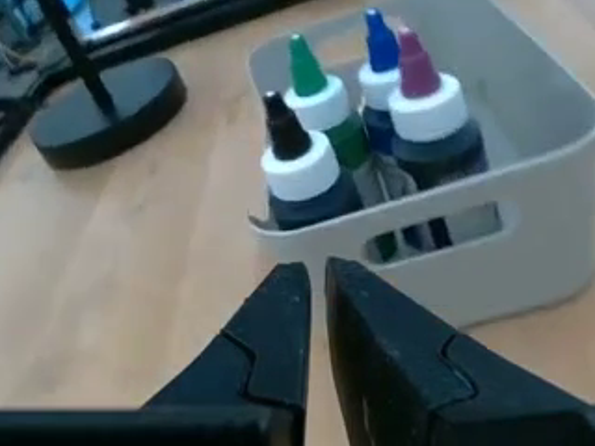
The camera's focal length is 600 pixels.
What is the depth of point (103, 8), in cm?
339.8
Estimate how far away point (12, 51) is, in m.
4.264
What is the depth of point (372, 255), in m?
0.236
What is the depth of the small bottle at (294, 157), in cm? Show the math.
True span ≈ 2.7 cm
Edge pixels: (263, 168), (330, 146)
Apparent span = √((330 − 263)² + (168 − 146)²) = 71 px
Depth = focal length × true span ÷ apparent span = 600 × 2.7 ÷ 71 = 22.8 cm
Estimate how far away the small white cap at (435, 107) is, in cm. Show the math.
True span ≈ 2.7 cm
Edge pixels: (392, 122), (463, 98)
Apparent span = √((463 − 392)² + (122 − 98)²) = 75 px
Depth = focal length × true span ÷ apparent span = 600 × 2.7 ÷ 75 = 21.6 cm
